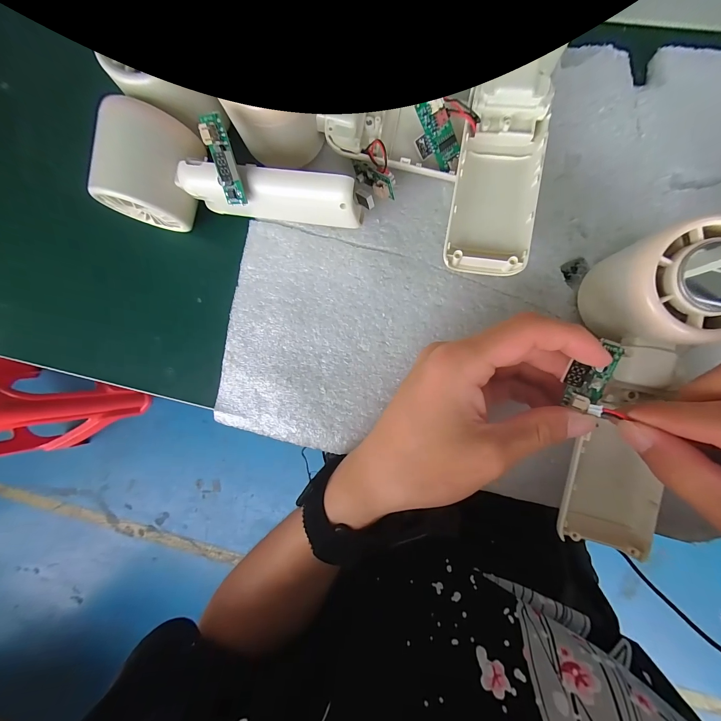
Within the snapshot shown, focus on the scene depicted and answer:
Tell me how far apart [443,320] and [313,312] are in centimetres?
8.5

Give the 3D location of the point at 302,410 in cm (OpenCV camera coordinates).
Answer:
(-3.9, 3.4, 20.8)

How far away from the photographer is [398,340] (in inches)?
7.85

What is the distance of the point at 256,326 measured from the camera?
20.8 cm

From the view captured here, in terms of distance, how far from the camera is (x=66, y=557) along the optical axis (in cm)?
100.3

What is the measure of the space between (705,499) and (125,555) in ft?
4.808

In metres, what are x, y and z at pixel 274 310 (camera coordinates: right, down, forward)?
(-0.058, -0.033, 0.206)

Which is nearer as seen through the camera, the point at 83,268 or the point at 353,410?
the point at 353,410

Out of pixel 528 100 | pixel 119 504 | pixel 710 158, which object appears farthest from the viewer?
pixel 119 504

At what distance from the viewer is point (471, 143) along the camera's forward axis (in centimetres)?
17.3

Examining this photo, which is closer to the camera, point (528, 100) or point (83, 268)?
point (528, 100)

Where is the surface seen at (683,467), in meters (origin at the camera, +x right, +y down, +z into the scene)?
(0.134, 0.044, 0.127)

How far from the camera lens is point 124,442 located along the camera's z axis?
41.65 inches

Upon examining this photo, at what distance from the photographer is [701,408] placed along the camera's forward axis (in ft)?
0.412

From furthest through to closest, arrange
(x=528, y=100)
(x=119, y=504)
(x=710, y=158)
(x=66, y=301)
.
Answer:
(x=119, y=504), (x=66, y=301), (x=710, y=158), (x=528, y=100)

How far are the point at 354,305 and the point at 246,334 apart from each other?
7.8 centimetres

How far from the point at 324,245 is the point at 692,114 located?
0.751 feet

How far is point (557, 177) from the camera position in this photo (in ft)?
0.622

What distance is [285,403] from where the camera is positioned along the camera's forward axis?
0.686 ft

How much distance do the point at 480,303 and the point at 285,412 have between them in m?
0.147

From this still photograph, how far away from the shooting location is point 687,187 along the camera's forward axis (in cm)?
18.1

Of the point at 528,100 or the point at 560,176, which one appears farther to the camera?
the point at 560,176
